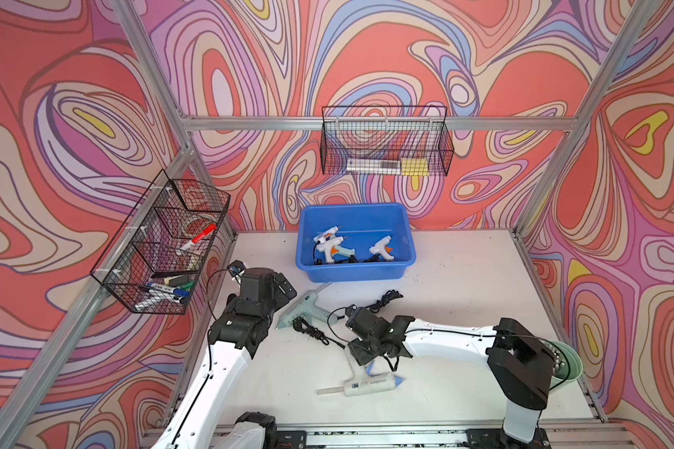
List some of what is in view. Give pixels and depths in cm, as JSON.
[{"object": "clear box in basket", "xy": [354, 167], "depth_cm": 83.8}]
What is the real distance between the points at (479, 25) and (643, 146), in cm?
49.2
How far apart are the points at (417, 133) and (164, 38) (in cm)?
71.8
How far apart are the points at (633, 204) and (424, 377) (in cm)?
68.9
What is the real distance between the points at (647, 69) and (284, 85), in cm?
90.6
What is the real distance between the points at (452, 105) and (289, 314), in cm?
80.9
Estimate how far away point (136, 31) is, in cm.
71.8
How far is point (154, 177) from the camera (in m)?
0.77
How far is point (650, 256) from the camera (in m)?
0.70
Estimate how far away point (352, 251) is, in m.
1.12
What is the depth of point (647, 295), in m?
0.70
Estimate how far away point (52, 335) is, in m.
0.54
